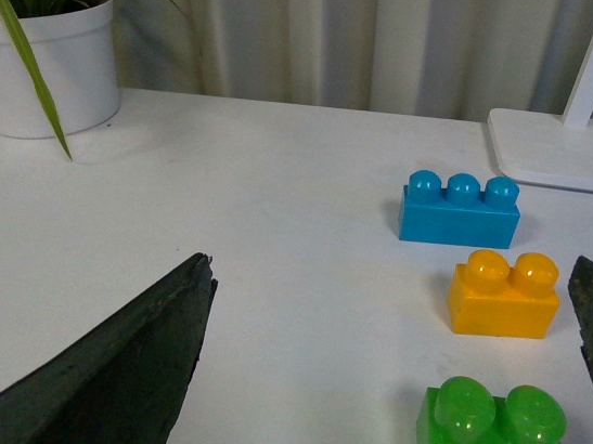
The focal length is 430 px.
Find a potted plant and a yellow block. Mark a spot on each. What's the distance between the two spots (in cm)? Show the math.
Potted plant: pixel (60, 66), depth ≈ 45.7 cm
Yellow block: pixel (505, 297), depth ≈ 28.5 cm
Gap across the image ≈ 45.8 cm
Depth gap = 45.7 − 28.5 = 17.2 cm
Distance = √(gap across the image² + depth gap²) = √(45.8² + 17.2²) = 48.9 cm
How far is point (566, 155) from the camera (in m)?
0.503
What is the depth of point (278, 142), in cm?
53.6
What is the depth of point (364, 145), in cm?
53.9
